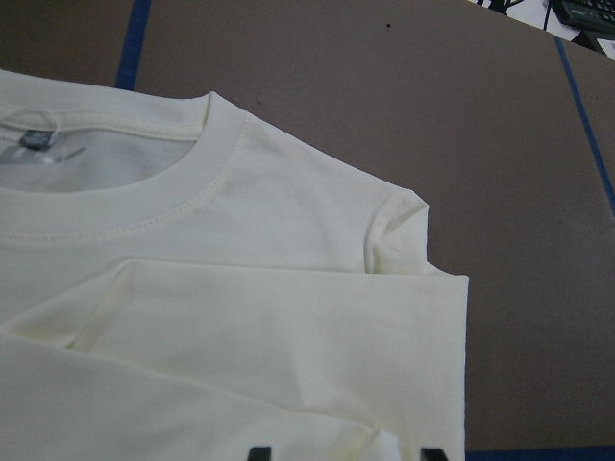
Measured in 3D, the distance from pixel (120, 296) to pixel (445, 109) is 27.7cm.
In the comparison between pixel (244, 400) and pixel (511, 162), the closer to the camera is pixel (244, 400).
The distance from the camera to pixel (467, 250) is 29.8cm.
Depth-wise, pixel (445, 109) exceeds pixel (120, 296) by 15.3cm.
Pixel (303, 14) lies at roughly 33.6cm from the camera.
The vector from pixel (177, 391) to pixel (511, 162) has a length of 30.1cm.
